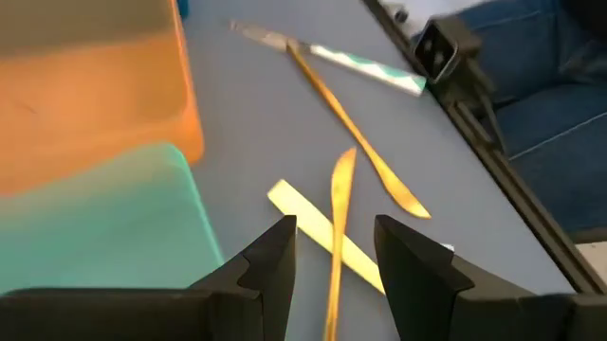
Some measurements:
For alignment with the black frame rail @ [493, 123], the direction of travel is right.
The gold utensil @ [338, 218] sits 229 millimetres from the camera.
Along its own axes, the gripper should go toward the yellow handle @ [318, 227] by 2 millimetres to the left and 58 millimetres down.
To be level with the longer gold knife @ [356, 133], the gripper must still advance 170 millimetres.
The lateral offset of the gold utensil @ [338, 218] from the gripper fingertips is 13 millimetres to the right.
